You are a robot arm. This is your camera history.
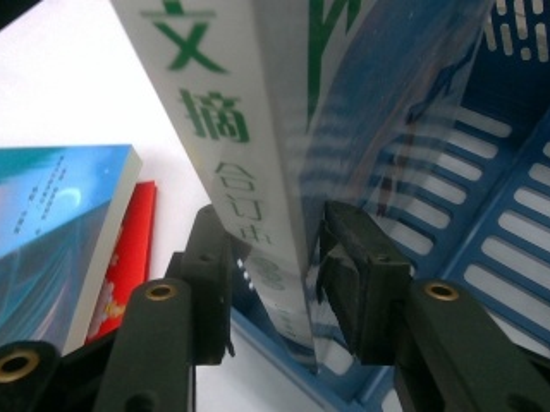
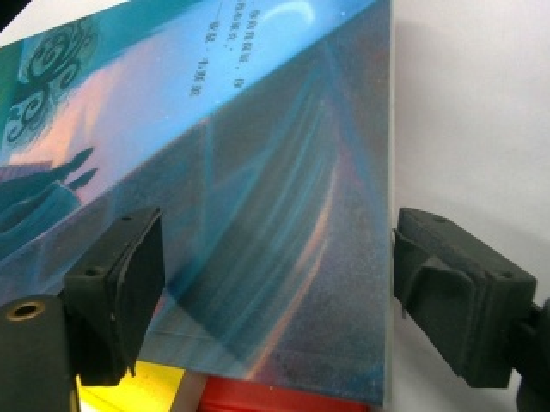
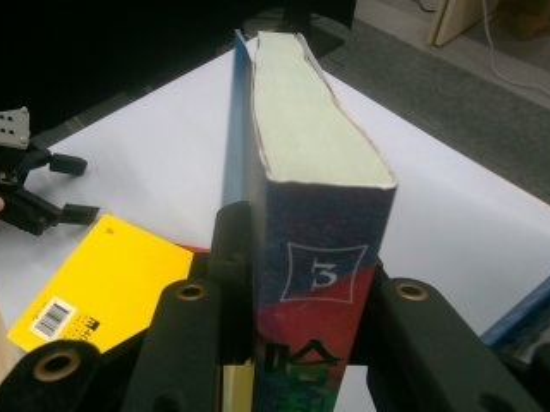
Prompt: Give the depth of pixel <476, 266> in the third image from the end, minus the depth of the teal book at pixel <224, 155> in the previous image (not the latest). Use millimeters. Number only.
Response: 122

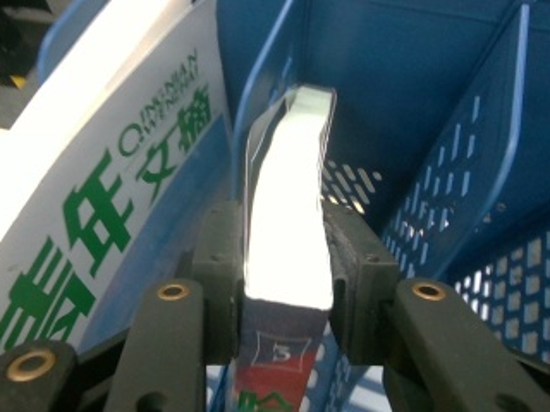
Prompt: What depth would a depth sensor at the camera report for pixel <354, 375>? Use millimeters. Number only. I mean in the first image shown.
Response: 222

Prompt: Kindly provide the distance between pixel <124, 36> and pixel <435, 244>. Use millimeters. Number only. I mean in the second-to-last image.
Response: 974

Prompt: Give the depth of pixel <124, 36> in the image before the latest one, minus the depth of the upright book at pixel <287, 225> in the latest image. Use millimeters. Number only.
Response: 898

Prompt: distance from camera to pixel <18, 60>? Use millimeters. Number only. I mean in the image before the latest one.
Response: 788

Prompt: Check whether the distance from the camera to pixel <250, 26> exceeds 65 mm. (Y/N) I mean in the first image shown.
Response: N

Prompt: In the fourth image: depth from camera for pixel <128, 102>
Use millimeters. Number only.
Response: 147

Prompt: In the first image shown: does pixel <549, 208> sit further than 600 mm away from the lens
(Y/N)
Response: N

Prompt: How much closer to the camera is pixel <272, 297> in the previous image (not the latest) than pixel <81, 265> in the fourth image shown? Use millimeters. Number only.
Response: 88

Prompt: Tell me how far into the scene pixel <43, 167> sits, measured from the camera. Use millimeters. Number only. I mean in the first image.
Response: 273

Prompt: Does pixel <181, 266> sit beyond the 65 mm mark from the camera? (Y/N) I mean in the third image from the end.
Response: Y

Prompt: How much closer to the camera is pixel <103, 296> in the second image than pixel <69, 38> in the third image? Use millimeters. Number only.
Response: 797

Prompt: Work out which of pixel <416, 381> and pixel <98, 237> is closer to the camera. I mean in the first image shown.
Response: pixel <416, 381>

